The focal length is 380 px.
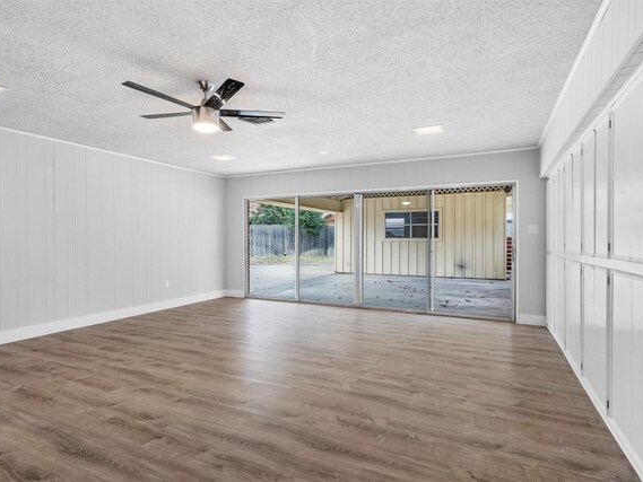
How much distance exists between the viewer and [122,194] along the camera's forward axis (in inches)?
250

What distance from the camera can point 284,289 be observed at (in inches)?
367

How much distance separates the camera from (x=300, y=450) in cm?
234

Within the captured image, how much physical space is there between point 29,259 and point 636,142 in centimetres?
637

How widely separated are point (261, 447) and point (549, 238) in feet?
15.9

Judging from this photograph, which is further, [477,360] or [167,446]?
[477,360]

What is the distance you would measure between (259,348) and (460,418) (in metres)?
2.47

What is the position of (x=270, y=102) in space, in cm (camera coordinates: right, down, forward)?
(-53, -144, 395)

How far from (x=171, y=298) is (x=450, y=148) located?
18.6 feet

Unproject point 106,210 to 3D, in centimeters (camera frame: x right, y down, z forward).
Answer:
(-347, -49, 608)

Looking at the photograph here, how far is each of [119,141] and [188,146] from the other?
3.14 feet

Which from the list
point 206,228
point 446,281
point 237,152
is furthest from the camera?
point 446,281

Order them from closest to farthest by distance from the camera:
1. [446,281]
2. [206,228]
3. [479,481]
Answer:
1. [479,481]
2. [206,228]
3. [446,281]

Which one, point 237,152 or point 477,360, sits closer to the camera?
point 477,360

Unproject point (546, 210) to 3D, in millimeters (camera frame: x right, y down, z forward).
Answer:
(3364, -458, 5806)

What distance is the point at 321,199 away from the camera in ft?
28.5

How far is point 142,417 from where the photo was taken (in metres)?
2.77

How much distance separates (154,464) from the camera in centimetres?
218

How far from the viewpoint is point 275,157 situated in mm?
6678

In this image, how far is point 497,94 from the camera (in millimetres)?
3811

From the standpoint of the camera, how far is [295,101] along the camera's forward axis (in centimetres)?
394

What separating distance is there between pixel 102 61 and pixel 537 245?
6018 mm

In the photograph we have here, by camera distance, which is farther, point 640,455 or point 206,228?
point 206,228
